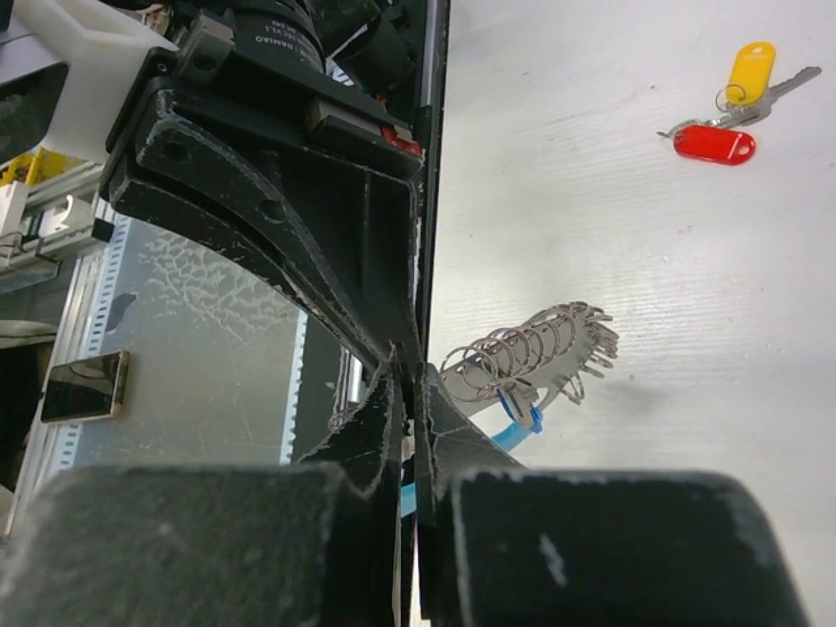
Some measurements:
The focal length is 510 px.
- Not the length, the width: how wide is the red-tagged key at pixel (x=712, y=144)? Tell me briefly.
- The red-tagged key at pixel (x=712, y=144): about 2.2 centimetres.
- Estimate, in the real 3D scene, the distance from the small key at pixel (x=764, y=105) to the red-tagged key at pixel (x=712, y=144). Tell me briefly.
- It's about 3.9 centimetres.
